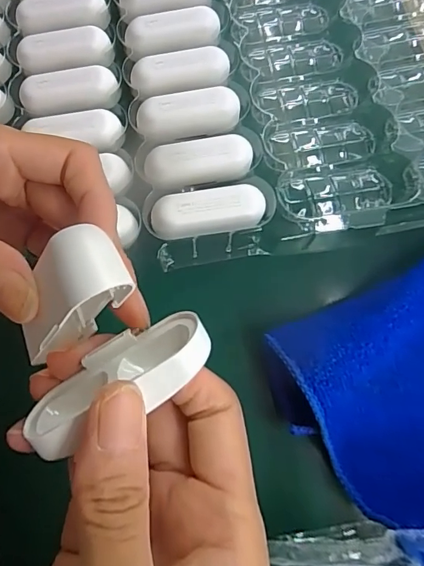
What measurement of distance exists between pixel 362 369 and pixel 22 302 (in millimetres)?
162

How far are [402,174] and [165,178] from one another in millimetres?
143

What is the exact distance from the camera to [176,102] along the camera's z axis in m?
0.240

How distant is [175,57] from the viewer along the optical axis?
9.46 inches

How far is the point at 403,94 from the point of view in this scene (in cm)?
27.5

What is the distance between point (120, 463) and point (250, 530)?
0.046m

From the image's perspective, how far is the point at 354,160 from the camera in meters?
0.271

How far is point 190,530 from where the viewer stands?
0.519 ft

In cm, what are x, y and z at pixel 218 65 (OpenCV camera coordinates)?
(0.6, -13.5, 24.2)

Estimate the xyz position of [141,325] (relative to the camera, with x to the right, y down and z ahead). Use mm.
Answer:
(-26, 12, 161)

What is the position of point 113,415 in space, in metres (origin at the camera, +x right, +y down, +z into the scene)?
(-0.029, 0.034, 0.136)

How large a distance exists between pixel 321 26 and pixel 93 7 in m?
0.158

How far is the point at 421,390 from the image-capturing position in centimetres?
26.2

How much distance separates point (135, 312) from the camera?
158mm

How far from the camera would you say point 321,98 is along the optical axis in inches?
10.81

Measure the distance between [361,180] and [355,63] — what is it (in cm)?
8.1

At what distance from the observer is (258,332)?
266 mm

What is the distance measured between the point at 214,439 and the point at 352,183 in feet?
0.570
